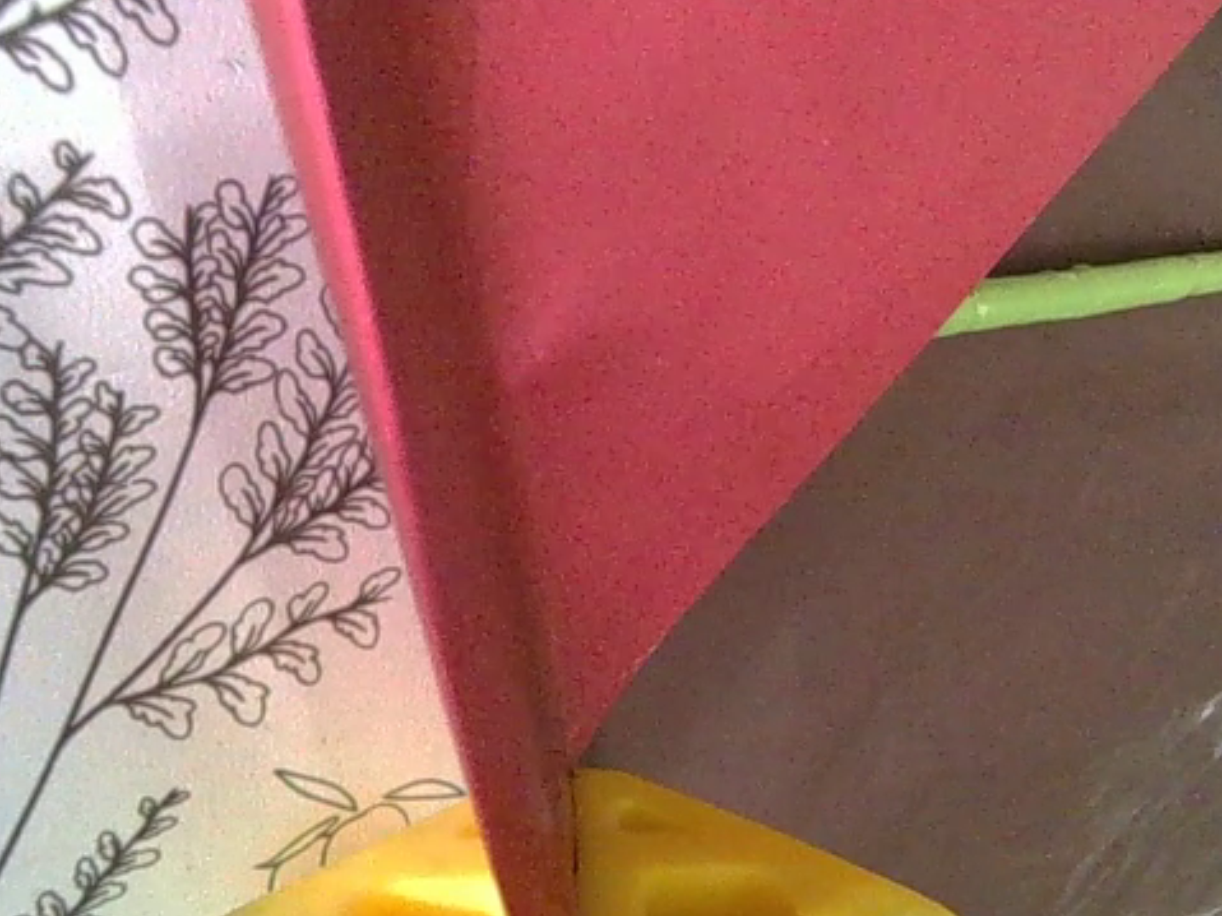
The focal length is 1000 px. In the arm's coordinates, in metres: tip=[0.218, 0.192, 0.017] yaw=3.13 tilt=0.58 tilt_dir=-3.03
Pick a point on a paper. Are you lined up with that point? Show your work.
Paper: at (82, 669)
Spot straight below the gripper: (526, 773)
Offset right in the picture ≈ -0.036 m
Offset up in the picture ≈ 0.027 m
Picture right, in the arm's axes = (cos(yaw), sin(yaw)) = (cos(3.13), sin(3.13)) = (-1.000, 0.012)
Picture up, in the arm's axes = (-sin(yaw), cos(yaw)) = (-0.012, -1.000)
Move = offset right × picture right + offset up × picture up = -0.036 × (-1.000, 0.012) + 0.027 × (-0.012, -1.000) = (0.036, -0.027) m
New position = tip + move = (0.218, 0.192) + (0.036, -0.027) = (0.254, 0.165) m
Distance to move = √(0.036² + (-0.027)²) = 0.045 m
Lined up (within 0.02 m)? 0.045 ≥ 0.02, so no
